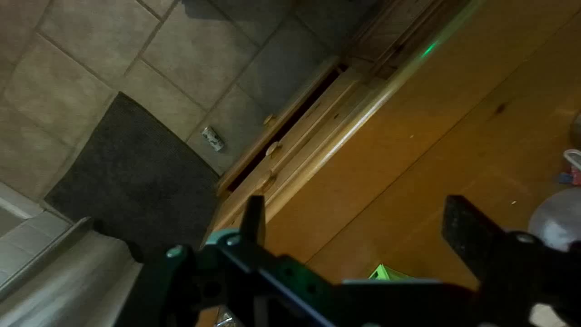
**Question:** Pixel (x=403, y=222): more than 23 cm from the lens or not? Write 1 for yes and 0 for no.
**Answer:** 1

